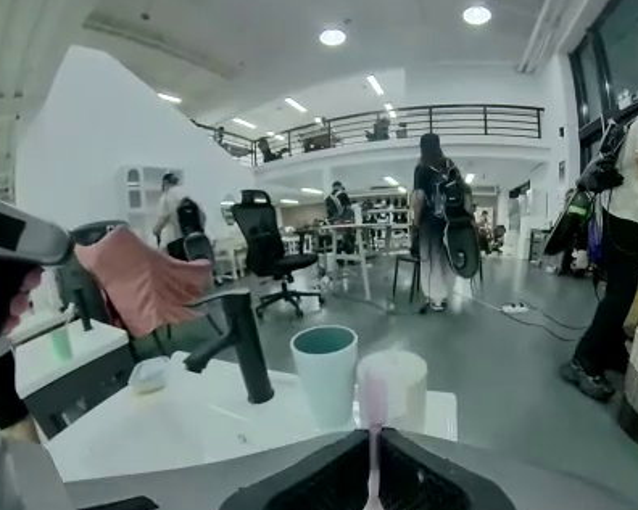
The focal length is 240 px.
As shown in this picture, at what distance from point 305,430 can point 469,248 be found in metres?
1.84

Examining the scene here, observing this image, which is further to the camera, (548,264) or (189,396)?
(548,264)

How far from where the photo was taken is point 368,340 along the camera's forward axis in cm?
149.6

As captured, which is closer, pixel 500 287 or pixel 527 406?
pixel 527 406

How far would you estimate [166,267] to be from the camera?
1337 mm

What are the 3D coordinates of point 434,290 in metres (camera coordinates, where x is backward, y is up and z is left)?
(-1.844, -0.270, -0.948)

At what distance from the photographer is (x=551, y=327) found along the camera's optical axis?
1230 millimetres

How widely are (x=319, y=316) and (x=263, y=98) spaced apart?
6856mm

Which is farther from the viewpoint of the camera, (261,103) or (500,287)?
(261,103)

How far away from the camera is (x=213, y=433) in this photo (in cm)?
29.4

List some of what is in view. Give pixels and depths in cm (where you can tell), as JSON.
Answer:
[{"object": "pale pink cup", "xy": [403, 385], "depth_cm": 20.9}, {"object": "thin pink toothbrush", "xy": [372, 399]}, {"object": "teal cup", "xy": [324, 369], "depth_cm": 24.9}]

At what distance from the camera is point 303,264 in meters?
2.18

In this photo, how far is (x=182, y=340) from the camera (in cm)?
183.7

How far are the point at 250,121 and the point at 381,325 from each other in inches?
285.81

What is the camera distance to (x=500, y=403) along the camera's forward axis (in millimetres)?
713

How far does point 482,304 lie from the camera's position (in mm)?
1868

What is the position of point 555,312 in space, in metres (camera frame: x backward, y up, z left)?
(-1.449, -0.401, -2.030)

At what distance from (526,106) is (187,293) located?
6.88 metres
